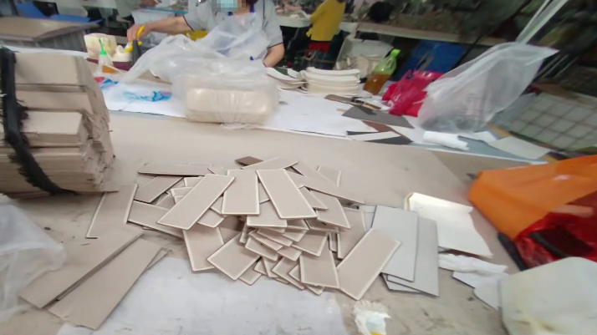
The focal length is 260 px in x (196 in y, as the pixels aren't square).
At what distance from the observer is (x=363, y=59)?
7.758ft

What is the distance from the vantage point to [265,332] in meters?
0.285

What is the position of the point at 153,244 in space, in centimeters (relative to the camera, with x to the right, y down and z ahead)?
(-22.9, 15.5, 35.6)

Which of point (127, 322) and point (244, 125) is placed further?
point (244, 125)

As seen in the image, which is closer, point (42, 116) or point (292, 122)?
point (42, 116)

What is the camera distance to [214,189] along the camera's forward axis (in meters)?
0.462

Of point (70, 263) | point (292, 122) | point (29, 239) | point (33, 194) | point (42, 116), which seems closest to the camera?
point (29, 239)

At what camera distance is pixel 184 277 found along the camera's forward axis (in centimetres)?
32.2

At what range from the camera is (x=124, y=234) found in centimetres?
35.3

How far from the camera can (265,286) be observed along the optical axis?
355mm

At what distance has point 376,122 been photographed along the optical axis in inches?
48.69

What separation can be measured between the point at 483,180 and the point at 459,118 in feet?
1.760

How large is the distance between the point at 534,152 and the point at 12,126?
1.555 meters

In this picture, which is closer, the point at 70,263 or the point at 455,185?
the point at 70,263

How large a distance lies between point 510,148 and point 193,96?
1154 mm

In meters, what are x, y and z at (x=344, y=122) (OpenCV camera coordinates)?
(0.149, -0.201, 1.162)

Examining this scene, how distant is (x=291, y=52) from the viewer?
4.778m

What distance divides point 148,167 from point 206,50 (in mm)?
768

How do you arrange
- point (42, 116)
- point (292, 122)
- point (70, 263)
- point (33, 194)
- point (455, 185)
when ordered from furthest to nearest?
point (292, 122), point (455, 185), point (33, 194), point (42, 116), point (70, 263)

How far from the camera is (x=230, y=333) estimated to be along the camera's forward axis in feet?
0.873

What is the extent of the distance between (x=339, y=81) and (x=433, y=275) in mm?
1257

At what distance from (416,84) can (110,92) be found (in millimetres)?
1133

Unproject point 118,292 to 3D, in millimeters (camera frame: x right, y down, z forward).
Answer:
(-235, 215, 257)
